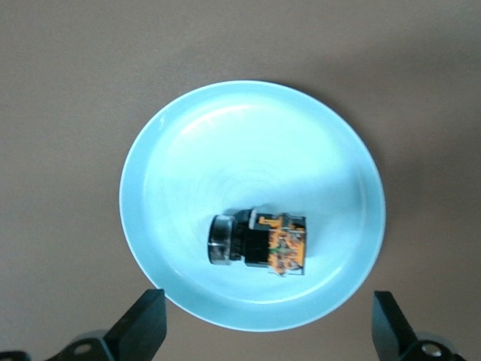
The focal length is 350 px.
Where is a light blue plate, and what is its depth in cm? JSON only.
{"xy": [251, 137], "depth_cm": 24.3}
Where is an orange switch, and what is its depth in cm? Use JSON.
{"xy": [261, 242], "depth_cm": 23.4}
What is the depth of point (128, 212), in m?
0.252
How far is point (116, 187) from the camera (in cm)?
26.6
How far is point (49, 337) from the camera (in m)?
0.310
